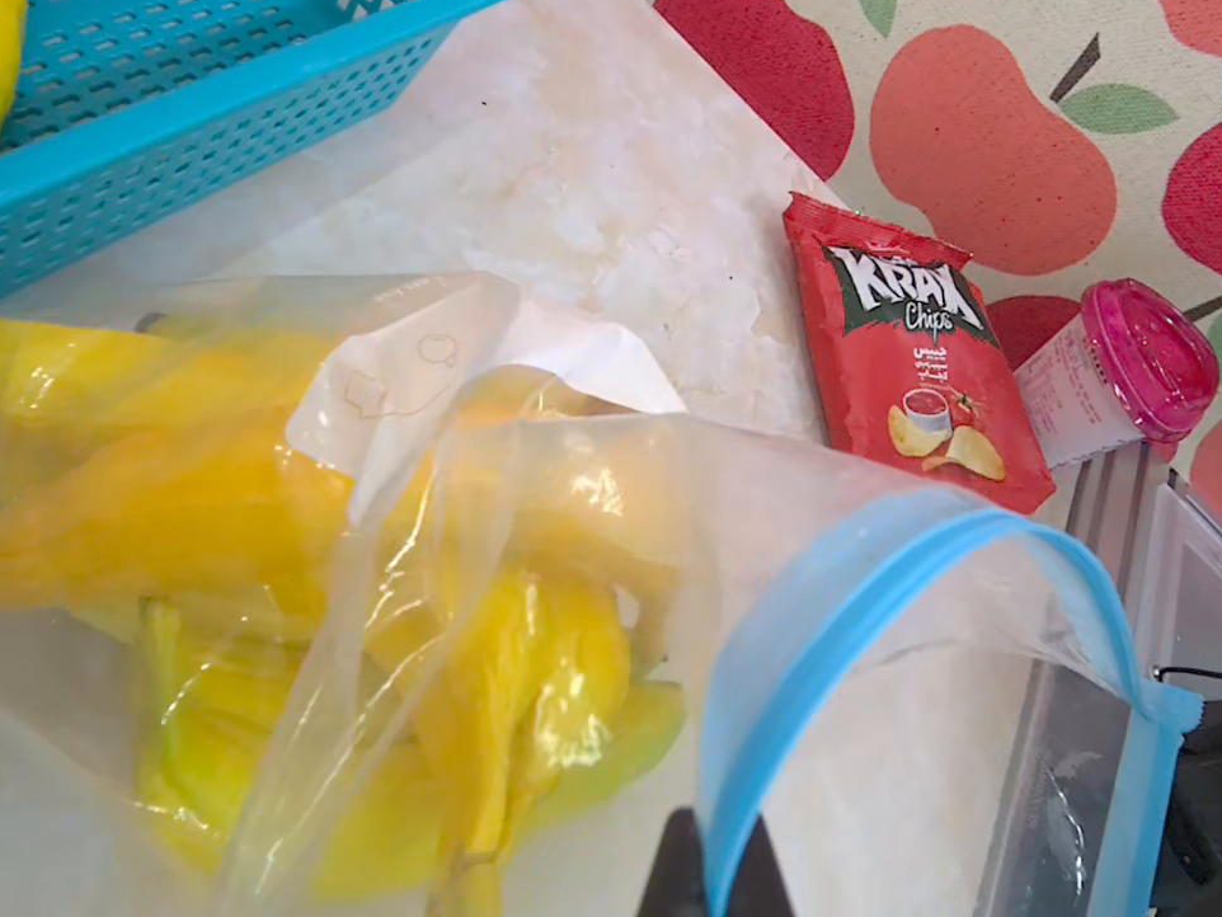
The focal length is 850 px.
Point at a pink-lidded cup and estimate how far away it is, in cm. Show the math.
Pixel: (1124, 375)
Endpoints: (1098, 284), (1132, 440)
Apparent size = sqrt((1132 - 1098)^2 + (440 - 284)^2) = 160 px
Actual size: about 8.9 cm
Distance from the camera = focal length * actual size / apparent size = 850 * 8.9 / 160 = 47.3 cm
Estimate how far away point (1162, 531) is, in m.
0.61
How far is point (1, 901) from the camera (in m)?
0.23
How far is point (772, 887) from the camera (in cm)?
8.0
